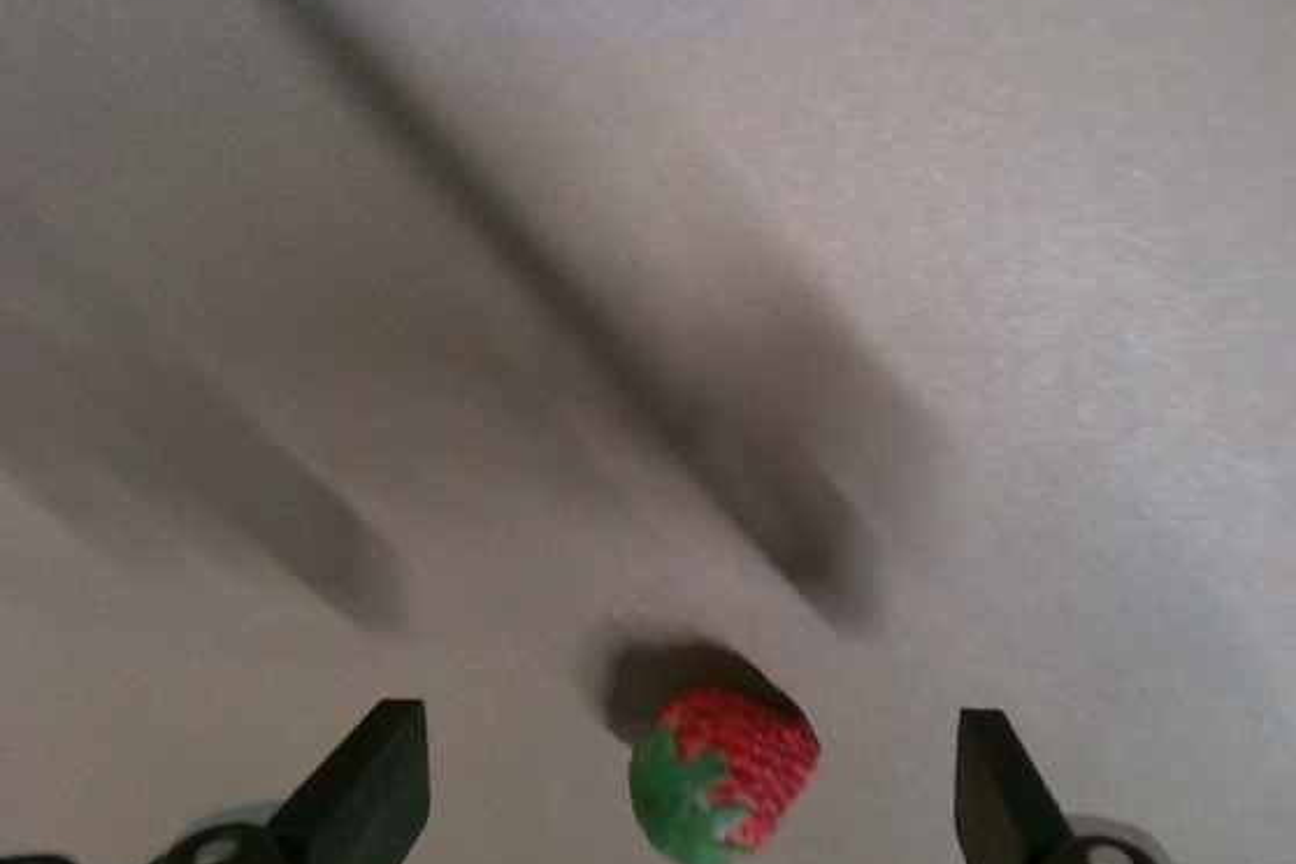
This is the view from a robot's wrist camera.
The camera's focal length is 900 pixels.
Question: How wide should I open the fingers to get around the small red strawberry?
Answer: 2.9 centimetres

